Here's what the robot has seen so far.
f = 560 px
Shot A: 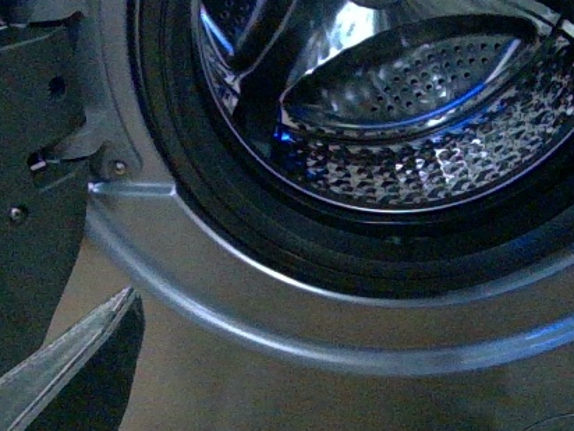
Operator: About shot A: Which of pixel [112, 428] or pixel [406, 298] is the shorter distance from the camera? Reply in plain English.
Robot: Of pixel [112, 428] and pixel [406, 298], the one in front from the camera's view is pixel [112, 428].
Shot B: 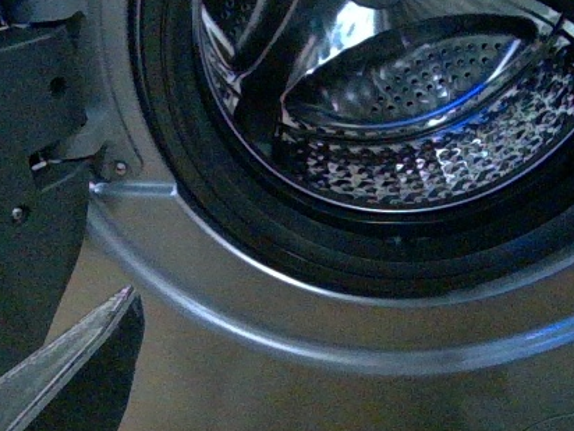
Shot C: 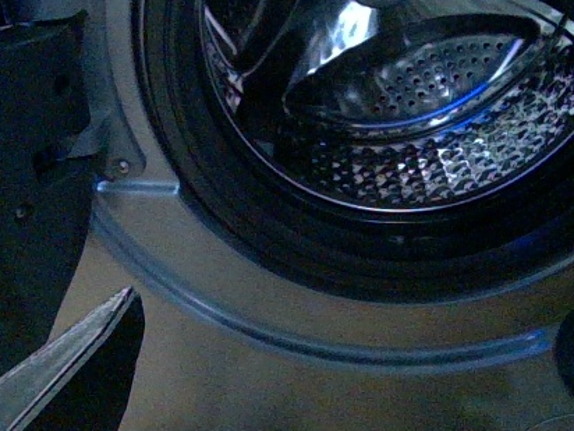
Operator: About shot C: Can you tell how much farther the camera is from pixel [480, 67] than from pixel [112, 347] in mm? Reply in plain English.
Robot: The depth of pixel [480, 67] exceeds that of pixel [112, 347] by 600 millimetres.
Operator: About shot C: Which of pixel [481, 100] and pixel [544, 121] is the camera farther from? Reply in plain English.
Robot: Comparing pixel [544, 121] and pixel [481, 100], the more distant object is pixel [481, 100].
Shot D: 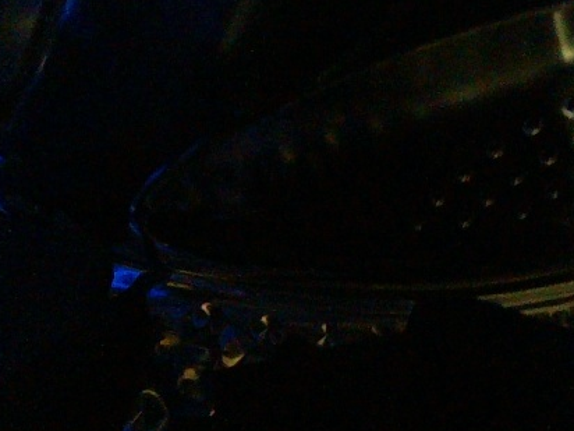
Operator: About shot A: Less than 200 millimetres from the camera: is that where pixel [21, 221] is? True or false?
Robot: false
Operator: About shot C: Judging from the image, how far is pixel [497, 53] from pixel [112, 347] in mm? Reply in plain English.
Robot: A straight line from pixel [497, 53] to pixel [112, 347] would be 688 millimetres long.
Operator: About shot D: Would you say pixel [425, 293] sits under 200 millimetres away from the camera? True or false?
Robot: false
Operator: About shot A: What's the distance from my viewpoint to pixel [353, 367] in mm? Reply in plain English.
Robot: The photo places pixel [353, 367] at a depth of 502 millimetres.
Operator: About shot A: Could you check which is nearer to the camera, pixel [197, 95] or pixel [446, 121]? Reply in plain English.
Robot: Of the two, pixel [197, 95] and pixel [446, 121], the one nearest the camera is pixel [197, 95].
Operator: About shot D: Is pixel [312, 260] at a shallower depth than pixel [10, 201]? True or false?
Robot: false
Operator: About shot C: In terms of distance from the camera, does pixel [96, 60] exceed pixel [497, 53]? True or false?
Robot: false
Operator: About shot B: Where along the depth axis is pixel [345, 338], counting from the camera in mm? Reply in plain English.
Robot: The z-distance from the camera to pixel [345, 338] is 498 millimetres.
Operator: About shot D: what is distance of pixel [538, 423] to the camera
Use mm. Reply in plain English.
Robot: In camera coordinates, pixel [538, 423] has a depth of 104 millimetres.
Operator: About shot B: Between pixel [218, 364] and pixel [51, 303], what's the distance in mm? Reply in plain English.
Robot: From pixel [218, 364] to pixel [51, 303] it is 197 millimetres.
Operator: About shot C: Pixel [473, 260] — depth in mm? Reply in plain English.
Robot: The camera sees pixel [473, 260] at a depth of 475 millimetres.
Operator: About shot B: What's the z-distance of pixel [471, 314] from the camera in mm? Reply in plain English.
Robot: Pixel [471, 314] has a depth from the camera of 478 millimetres.
